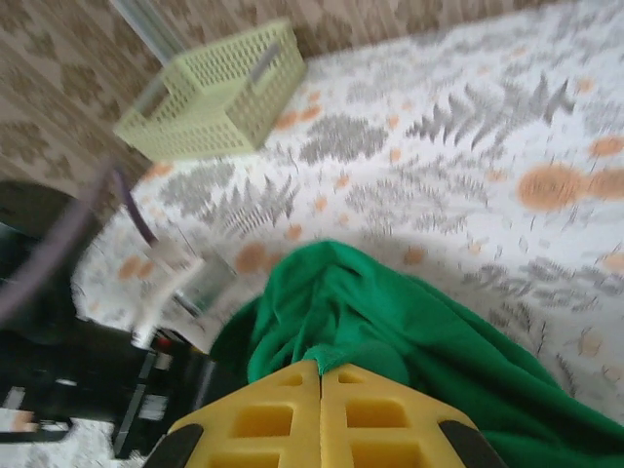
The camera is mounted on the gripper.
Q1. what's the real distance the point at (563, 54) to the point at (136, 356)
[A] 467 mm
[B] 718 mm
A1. [A] 467 mm

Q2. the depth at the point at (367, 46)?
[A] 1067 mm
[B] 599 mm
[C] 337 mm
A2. [B] 599 mm

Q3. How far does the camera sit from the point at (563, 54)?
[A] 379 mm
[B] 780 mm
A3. [A] 379 mm

